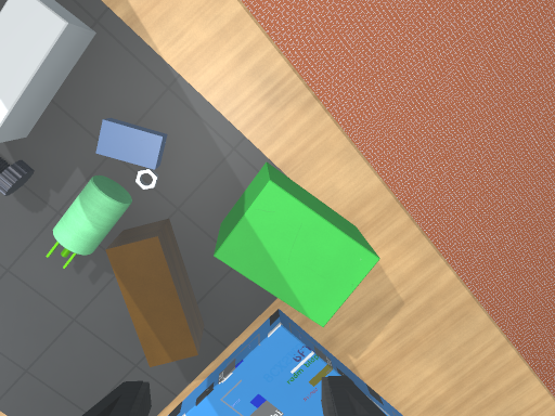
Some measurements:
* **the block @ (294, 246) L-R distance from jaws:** right by 0.9 in
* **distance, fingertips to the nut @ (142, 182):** 8.6 in
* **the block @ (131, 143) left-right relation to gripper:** left
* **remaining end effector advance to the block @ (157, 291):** 6.6 in
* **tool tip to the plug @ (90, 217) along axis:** 6.9 in
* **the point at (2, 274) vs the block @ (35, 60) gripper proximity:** the block @ (35, 60)
